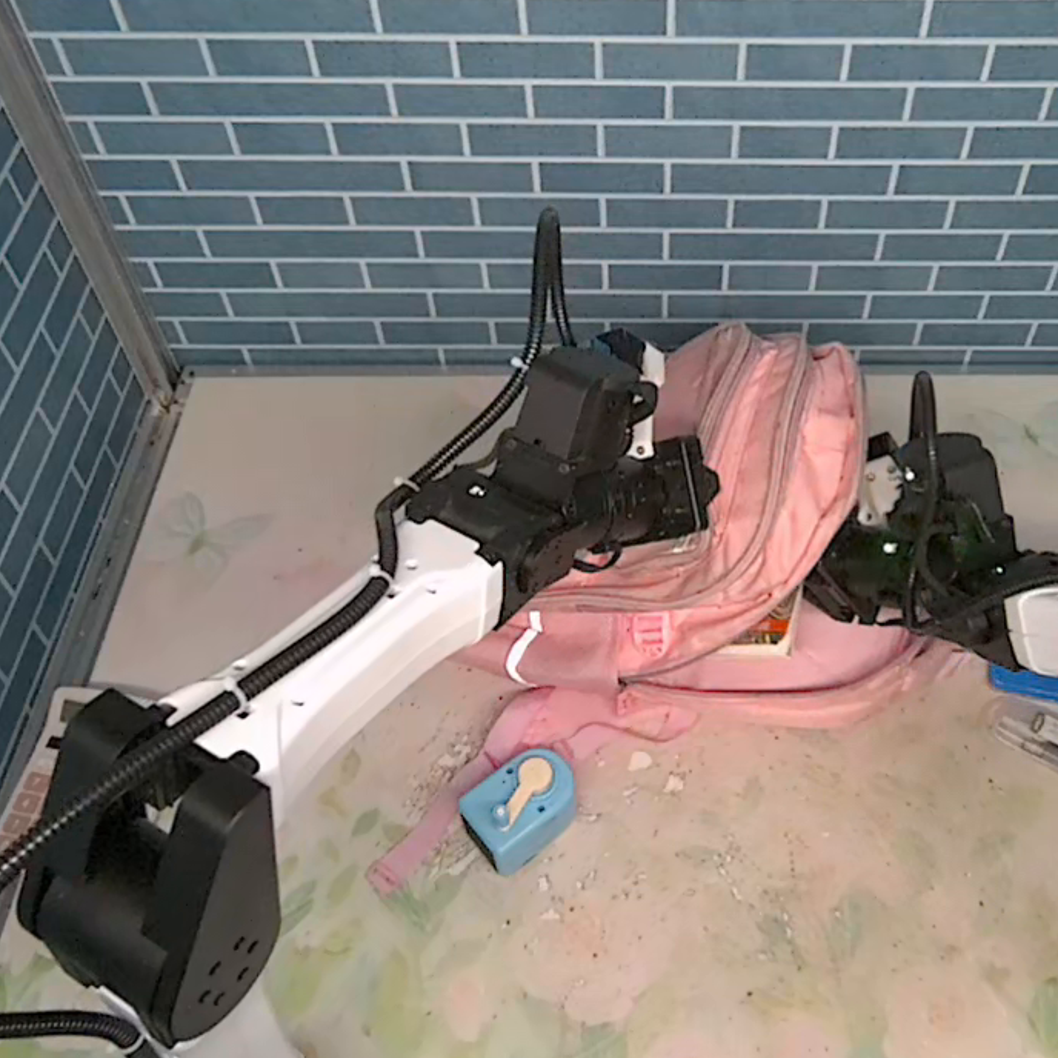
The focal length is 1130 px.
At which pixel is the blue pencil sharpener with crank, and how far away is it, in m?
(525, 803), 0.847 m
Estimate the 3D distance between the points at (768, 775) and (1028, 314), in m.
0.591
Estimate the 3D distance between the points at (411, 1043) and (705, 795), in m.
0.285
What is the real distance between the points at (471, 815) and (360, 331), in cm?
59.4
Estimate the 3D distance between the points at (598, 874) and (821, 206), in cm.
65.1
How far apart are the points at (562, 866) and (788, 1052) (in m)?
0.215
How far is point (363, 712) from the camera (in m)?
0.538
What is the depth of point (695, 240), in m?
1.136
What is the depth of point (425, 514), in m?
0.611
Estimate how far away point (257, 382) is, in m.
1.264
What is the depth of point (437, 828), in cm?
90.8
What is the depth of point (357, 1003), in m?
0.828
